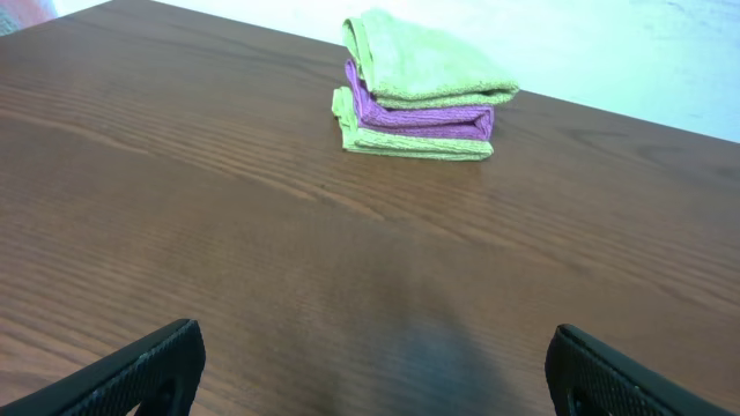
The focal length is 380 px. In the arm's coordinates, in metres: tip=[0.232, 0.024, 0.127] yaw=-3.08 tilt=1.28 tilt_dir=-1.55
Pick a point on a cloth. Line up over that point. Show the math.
Cloth: at (422, 64)
Where the gripper would land: below the picture
Gap right in the picture: about 0.056 m
Gap up in the picture: about 0.317 m
Picture right, in the arm's axes = (cos(yaw), sin(yaw)) = (cos(-3.08), sin(-3.08)) = (-0.998, -0.062)
Picture up, in the arm's axes = (-sin(yaw), cos(yaw)) = (0.062, -0.998)
Move = gap right * picture right + gap up * picture up = 0.056 * (-0.998, -0.062) + 0.317 * (0.062, -0.998) = (-0.036, -0.320) m
New position = tip + move = (0.232, 0.024) + (-0.036, -0.320) = (0.196, -0.296) m
Length of the move = sqrt((-0.036)^2 + (-0.320)^2) = 0.322 m
Lined up before the move (within 0.02 m)? 0.322 >= 0.02, so no
